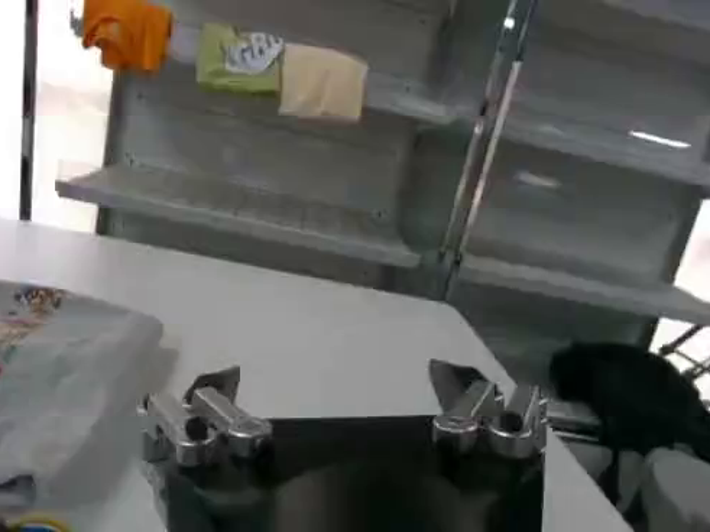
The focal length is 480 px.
Question: Work out how far pixel (482, 321) is from pixel (462, 354). (Unit: inches) Number only.
Answer: 45.8

Question: How far is the cloth at (46, 379) from me, looking through this camera? (Unit: inches) Number only. If something is missing from the image, reply 'can't see it'.
Answer: 11.1

Question: What is the depth value of pixel (707, 177)? (Unit: inches) Number only.
Answer: 52.8

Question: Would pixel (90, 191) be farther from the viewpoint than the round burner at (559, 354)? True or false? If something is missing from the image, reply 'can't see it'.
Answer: can't see it

